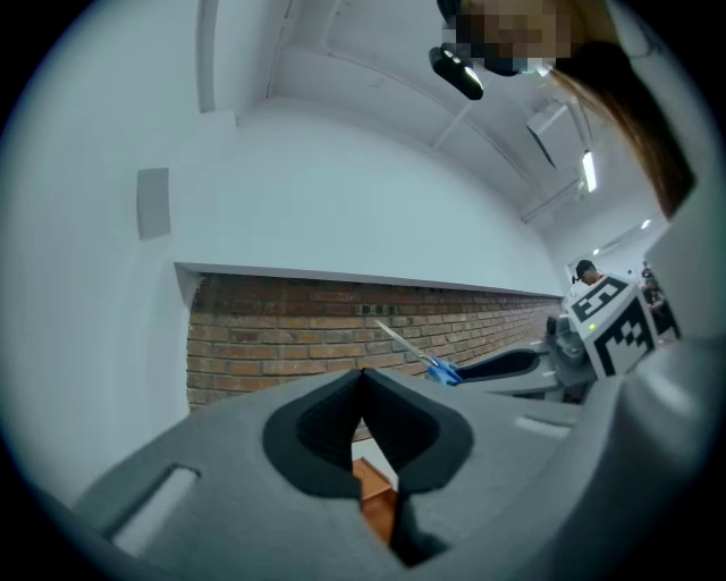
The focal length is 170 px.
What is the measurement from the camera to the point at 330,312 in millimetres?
713

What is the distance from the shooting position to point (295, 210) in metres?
0.63

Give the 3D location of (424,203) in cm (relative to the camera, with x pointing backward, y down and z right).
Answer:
(-102.6, -56.0, 40.9)

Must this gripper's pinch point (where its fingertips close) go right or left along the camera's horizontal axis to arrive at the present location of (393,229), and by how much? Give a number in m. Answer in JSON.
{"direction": "right", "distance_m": 0.141}

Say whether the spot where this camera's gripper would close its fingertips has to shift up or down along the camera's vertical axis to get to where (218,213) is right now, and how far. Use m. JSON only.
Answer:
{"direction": "up", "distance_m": 0.332}

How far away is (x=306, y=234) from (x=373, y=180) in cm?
57.1

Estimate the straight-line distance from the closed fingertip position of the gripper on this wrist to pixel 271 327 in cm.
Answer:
61.5

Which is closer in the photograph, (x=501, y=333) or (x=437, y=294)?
(x=437, y=294)

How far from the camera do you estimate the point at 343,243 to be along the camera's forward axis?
0.67m

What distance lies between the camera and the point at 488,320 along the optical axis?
1148 millimetres

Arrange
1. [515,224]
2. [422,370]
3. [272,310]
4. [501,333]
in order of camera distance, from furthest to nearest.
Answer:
1. [515,224]
2. [501,333]
3. [422,370]
4. [272,310]

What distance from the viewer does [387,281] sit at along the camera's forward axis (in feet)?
2.50

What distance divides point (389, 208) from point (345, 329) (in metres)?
0.66

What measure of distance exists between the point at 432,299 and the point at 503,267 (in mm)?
910

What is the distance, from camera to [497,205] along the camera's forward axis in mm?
1895

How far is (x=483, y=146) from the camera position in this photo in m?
1.58

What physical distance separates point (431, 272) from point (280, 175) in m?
0.86

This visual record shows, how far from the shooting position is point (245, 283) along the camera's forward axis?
61.1 centimetres

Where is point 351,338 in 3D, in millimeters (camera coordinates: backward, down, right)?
(-709, 214, -49)

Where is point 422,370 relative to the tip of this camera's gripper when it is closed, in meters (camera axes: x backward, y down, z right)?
(-0.676, 0.360, 0.292)

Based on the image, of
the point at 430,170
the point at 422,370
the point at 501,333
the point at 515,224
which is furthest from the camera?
the point at 515,224

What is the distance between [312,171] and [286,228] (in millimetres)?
385

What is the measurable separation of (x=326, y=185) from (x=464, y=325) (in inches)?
45.29

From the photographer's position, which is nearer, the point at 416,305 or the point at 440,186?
the point at 416,305

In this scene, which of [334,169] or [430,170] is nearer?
[334,169]

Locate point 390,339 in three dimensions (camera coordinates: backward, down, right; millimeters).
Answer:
(-776, 241, 131)

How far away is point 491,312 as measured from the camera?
3.944ft
